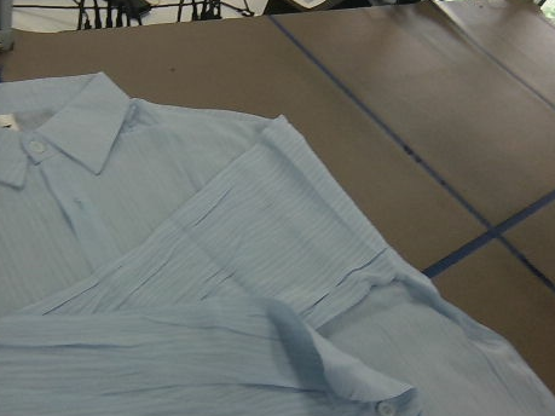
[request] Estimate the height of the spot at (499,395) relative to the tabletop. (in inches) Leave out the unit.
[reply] 0.0
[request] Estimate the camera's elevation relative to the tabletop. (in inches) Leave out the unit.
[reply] 12.5
